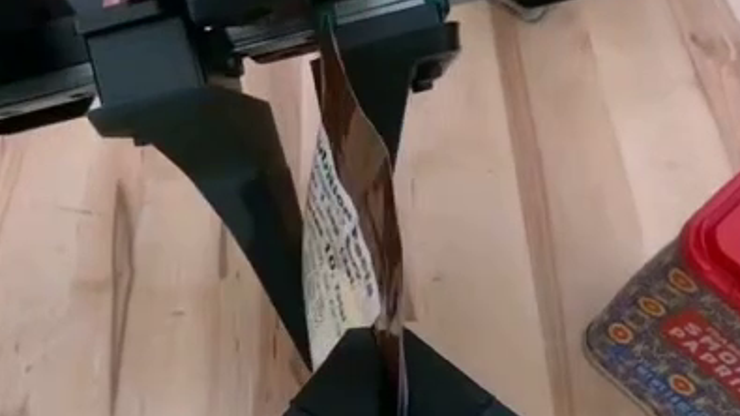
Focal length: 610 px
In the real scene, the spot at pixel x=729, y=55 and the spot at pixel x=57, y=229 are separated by 298 millimeters, point to point.
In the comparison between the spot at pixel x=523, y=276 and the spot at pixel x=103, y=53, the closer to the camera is the spot at pixel x=103, y=53.
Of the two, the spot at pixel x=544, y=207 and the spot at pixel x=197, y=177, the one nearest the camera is the spot at pixel x=197, y=177.
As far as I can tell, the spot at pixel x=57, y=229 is 236 millimeters from the camera.
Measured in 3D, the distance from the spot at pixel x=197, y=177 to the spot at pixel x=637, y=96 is 210 millimeters.
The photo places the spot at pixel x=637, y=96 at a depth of 273 millimeters.
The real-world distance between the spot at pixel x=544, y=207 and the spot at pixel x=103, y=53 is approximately 175 millimeters.
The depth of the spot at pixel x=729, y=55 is 285 millimeters.
